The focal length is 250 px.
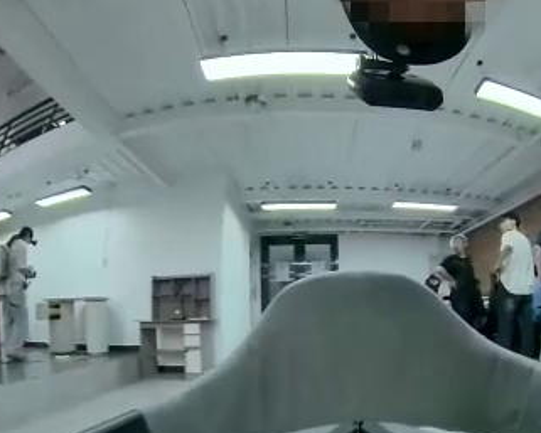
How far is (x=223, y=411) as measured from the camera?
268mm

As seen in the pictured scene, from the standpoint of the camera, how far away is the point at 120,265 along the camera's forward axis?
368.7cm

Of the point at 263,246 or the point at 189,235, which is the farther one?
the point at 263,246

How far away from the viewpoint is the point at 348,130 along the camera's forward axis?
10.068 feet

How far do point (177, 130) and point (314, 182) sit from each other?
2193 millimetres

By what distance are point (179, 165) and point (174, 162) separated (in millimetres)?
104

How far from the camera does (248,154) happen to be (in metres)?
3.690

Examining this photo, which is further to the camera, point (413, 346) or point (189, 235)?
point (189, 235)

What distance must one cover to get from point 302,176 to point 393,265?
253.2 cm

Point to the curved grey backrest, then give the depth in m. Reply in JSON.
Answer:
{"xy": [368, 342], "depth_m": 0.327}

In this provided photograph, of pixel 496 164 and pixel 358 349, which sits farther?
pixel 496 164

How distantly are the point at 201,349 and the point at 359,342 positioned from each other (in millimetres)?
2947

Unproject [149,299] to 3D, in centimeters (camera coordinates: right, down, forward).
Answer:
(-172.5, 103.5, 342.9)

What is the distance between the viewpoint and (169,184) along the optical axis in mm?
4045

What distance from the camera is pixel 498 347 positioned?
20.8cm

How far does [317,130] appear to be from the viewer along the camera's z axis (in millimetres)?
3143

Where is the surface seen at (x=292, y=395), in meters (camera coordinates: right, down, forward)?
(0.017, 0.252, 0.304)

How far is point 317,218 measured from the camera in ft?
15.193
